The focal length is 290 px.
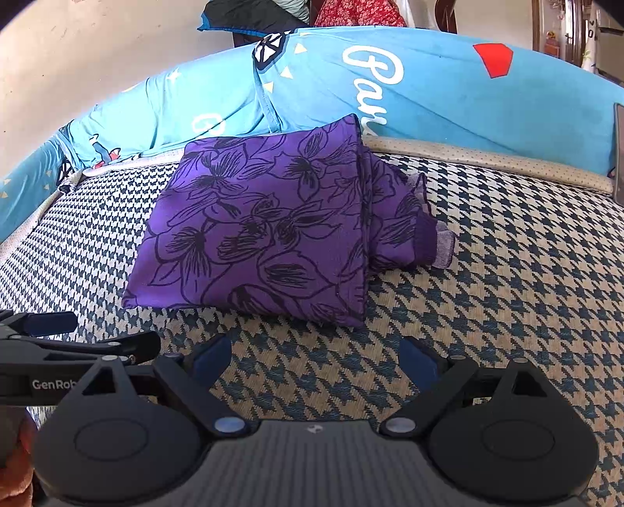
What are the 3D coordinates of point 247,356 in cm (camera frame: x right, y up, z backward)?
(-5.2, -6.6, -21.6)

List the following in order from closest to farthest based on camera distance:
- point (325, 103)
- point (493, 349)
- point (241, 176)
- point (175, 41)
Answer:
point (493, 349) → point (241, 176) → point (325, 103) → point (175, 41)

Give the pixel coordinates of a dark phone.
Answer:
(618, 155)

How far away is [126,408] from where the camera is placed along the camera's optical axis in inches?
2.07

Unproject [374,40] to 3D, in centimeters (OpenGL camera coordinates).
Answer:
(8.4, 32.0, -30.2)

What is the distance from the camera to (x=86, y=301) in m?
0.286

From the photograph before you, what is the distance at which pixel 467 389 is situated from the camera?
0.071 m

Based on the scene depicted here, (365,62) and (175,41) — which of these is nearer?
(365,62)

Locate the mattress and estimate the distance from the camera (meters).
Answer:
(526,273), 0.210 meters

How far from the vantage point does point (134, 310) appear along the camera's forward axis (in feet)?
0.881

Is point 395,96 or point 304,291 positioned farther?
point 395,96

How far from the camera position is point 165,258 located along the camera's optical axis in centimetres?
23.8

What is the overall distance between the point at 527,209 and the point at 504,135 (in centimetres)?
13.1

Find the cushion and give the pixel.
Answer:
(272, 15)

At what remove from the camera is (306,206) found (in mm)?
253

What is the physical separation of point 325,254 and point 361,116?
26.2cm

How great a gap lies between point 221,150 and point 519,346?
0.369 m

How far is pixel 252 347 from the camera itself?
0.722 ft

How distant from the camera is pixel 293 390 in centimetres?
19.2

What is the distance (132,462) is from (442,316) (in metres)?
0.215
